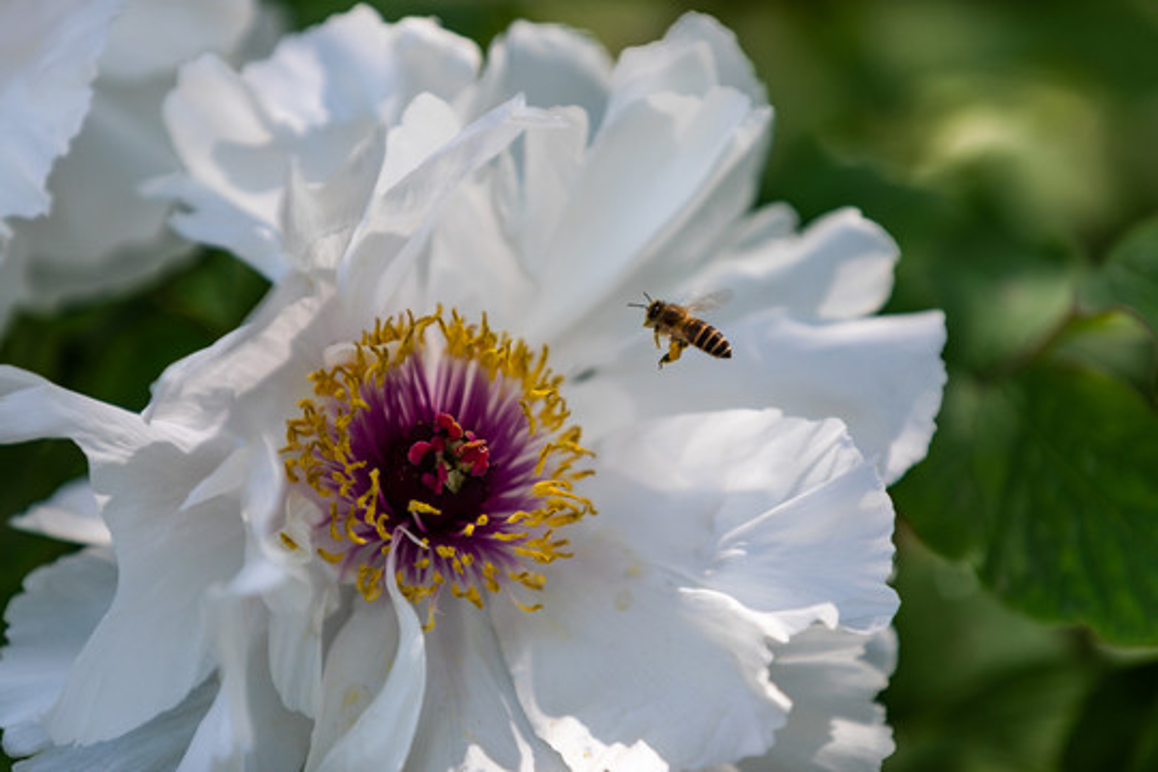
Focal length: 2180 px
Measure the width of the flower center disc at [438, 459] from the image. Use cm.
Around 4.0 cm, I'd say.
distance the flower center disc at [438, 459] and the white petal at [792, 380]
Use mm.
About 46 mm apart.
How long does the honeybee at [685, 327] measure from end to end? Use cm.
Around 1.3 cm long.
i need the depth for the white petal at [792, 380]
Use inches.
Close to 10.8 in.
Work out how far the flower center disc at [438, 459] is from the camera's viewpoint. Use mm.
That's 279 mm.
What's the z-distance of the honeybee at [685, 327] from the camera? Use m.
0.270 m, roughly.
